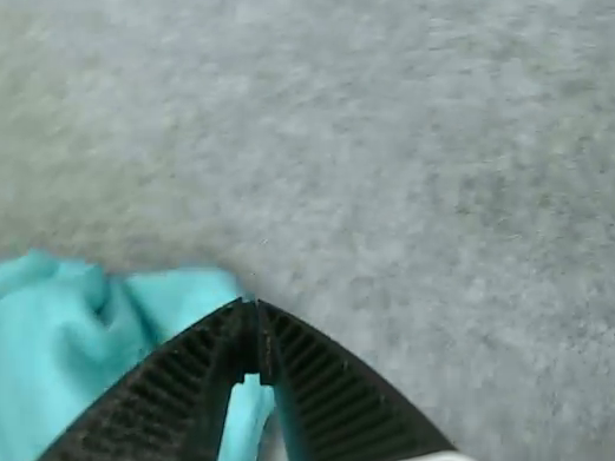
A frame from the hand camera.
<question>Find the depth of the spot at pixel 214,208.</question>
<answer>0.23 m</answer>
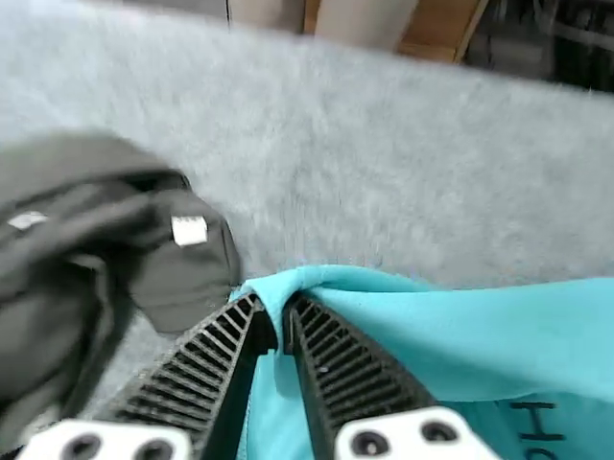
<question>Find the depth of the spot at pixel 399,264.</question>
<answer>0.23 m</answer>
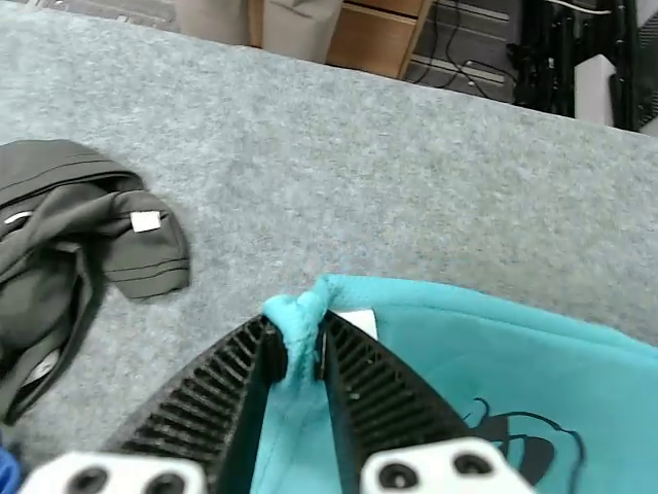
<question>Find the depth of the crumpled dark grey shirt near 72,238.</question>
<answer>0.26 m</answer>
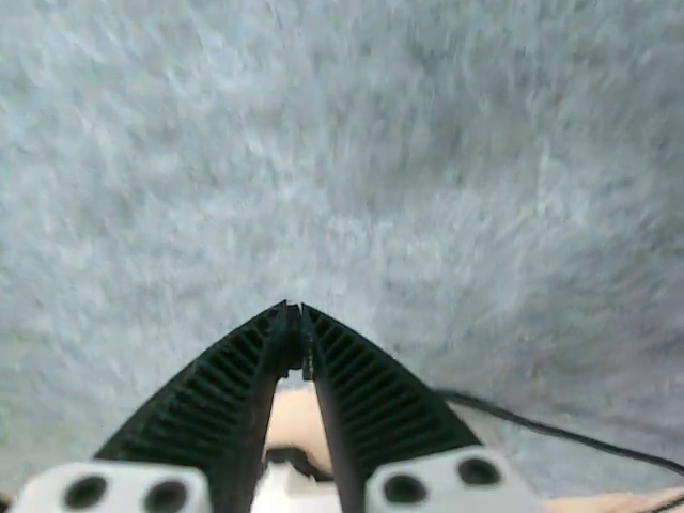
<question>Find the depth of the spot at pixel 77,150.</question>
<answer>0.14 m</answer>
